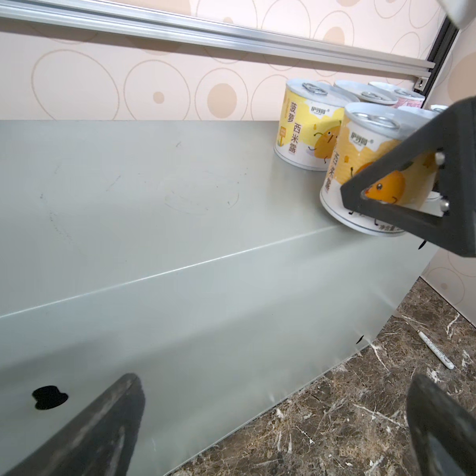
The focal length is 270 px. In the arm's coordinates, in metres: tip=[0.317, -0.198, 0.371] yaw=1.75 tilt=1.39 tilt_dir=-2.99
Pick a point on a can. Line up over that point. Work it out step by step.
Can: pixel (315, 101)
Going straight down, the gripper lands at: (265, 409)
Offset right in the image: about 0.031 m
Offset up in the image: about 0.215 m
Image right, in the arm's axes = (cos(yaw), sin(yaw)) = (cos(1.75), sin(1.75)) = (-0.178, 0.984)
Image up, in the arm's axes = (-sin(yaw), cos(yaw)) = (-0.984, -0.178)
Move = offset right * image right + offset up * image up = 0.031 * (-0.178, 0.984) + 0.215 * (-0.984, -0.178) = (-0.217, -0.008) m
New position = tip + move = (0.317, -0.198) + (-0.217, -0.008) = (0.100, -0.206) m
Distance to move = sqrt((-0.217)^2 + (-0.008)^2) = 0.217 m
Lined up to begin with (within 0.02 m)? 0.217 >= 0.02, so no
